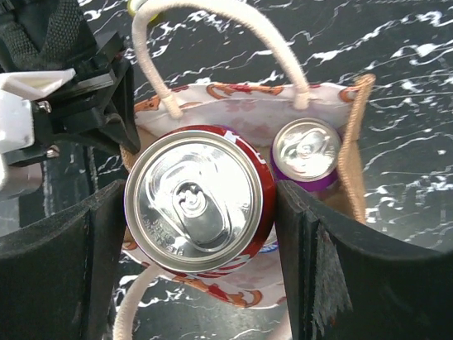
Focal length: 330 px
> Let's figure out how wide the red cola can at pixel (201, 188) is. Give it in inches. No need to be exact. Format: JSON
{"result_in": 2}
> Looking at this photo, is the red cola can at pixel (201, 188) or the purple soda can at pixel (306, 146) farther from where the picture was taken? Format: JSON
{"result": "purple soda can"}
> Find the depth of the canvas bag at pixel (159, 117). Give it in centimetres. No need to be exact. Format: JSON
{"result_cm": 30}
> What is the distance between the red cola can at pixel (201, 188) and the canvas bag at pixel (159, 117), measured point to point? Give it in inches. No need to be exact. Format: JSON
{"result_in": 7}
